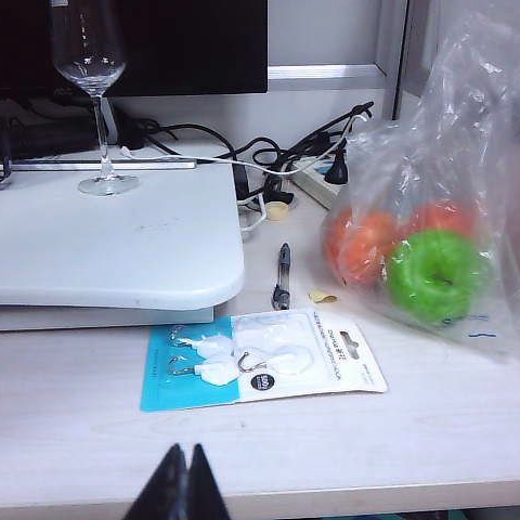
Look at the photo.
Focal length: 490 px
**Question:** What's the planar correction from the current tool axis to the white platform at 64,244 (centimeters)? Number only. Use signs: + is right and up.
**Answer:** [-15.7, -14.9]

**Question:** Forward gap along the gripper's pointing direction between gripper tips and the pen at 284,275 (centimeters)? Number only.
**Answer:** 35.9

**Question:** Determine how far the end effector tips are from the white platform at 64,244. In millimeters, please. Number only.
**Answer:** 399

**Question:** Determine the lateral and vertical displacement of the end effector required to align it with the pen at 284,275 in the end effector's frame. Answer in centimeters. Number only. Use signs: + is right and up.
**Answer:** [+5.3, -19.6]

